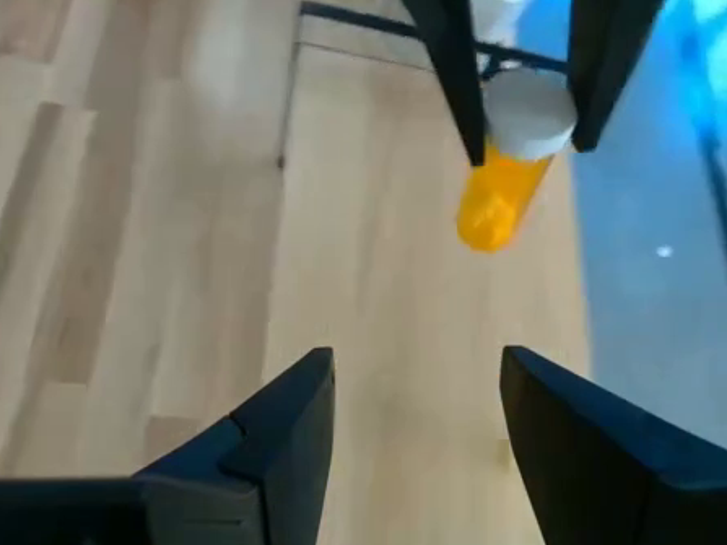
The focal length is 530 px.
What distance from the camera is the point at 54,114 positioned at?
44.9 cm

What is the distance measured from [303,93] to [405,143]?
7.3 cm

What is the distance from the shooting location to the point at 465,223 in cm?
19.0

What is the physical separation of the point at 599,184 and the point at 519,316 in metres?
1.589

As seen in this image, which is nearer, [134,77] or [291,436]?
[291,436]

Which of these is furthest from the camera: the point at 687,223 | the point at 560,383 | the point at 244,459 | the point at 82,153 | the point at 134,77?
the point at 687,223

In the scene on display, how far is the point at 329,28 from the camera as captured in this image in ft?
1.173

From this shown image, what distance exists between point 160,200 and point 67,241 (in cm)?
7.7

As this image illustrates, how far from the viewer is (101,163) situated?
1.455 ft

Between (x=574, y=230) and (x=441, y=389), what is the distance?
0.486ft

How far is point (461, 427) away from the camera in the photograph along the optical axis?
0.939 feet

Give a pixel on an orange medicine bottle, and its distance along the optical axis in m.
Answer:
[500,199], 0.170 m

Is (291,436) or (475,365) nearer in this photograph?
(291,436)

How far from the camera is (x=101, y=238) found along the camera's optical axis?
0.422 meters

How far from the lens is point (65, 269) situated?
408 millimetres

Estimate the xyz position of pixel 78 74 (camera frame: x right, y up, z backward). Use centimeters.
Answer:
(-25.0, 17.4, -46.7)

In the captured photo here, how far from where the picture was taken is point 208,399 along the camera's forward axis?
1.313 ft

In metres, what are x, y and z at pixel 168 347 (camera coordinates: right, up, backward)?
(-0.149, -0.057, -0.406)
